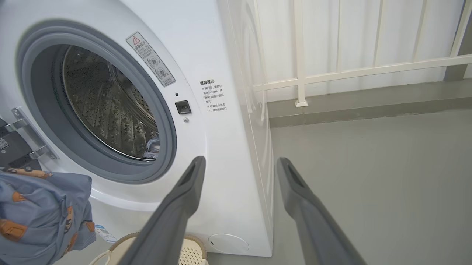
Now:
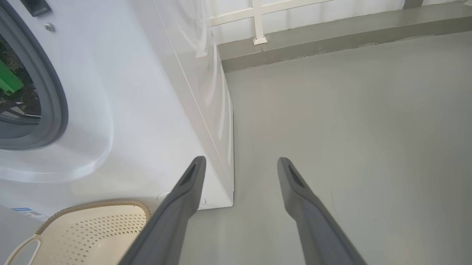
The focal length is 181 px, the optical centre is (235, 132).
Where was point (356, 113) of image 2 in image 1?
[395, 182]
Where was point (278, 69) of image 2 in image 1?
[317, 129]
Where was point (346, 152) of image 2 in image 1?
[384, 221]
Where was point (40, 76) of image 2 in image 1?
[167, 141]
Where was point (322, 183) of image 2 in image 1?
[359, 249]
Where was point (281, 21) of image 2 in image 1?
[322, 88]
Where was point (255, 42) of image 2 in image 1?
[297, 104]
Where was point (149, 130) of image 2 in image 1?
[226, 184]
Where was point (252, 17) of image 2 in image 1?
[296, 85]
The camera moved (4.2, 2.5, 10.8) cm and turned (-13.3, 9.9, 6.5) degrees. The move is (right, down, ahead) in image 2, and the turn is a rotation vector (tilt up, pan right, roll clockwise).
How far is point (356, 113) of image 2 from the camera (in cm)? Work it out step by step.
Same point in image 1: (395, 182)
Lens distortion: too large to triangulate
Estimated depth: about 56.3 cm
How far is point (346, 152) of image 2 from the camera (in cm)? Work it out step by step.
Same point in image 1: (384, 221)
Lens distortion: too large to triangulate
Estimated depth: about 47.4 cm
